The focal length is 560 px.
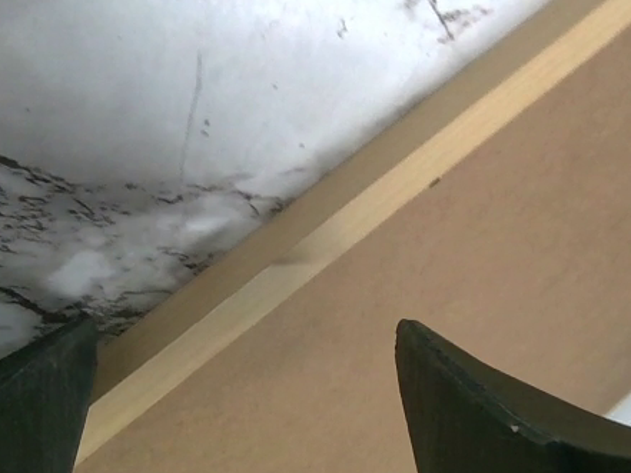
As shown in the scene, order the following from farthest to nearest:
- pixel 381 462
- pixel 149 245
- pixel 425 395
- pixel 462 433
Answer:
pixel 381 462 > pixel 149 245 > pixel 425 395 > pixel 462 433

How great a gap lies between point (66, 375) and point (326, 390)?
0.354 feet

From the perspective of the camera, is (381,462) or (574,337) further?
(574,337)

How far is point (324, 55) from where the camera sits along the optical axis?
0.147 metres

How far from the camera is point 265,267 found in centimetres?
15.2

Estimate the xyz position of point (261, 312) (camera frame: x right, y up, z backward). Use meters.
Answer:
(-0.015, -0.021, -0.157)

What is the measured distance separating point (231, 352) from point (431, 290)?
0.083 m

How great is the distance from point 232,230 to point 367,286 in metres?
0.056

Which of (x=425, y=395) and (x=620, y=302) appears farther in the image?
(x=620, y=302)

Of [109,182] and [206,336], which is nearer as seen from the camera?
[109,182]

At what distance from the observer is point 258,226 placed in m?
0.163

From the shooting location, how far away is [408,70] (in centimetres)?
16.6

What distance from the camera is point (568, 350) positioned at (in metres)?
0.316

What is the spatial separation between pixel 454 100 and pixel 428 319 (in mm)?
89

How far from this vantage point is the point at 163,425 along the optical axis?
16.9 centimetres

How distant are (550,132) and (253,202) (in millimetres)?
114

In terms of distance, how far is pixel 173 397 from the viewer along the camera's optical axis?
0.544 ft

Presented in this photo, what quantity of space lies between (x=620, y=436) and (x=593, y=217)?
0.650 ft

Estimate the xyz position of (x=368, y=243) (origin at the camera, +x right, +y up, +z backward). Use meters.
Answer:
(0.016, -0.002, -0.181)

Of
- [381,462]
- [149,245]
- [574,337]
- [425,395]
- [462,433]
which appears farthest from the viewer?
[574,337]

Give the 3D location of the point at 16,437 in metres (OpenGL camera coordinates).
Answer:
(-0.055, -0.037, -0.096)

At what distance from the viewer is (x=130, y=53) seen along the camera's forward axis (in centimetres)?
11.9

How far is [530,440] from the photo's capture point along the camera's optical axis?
0.075 meters
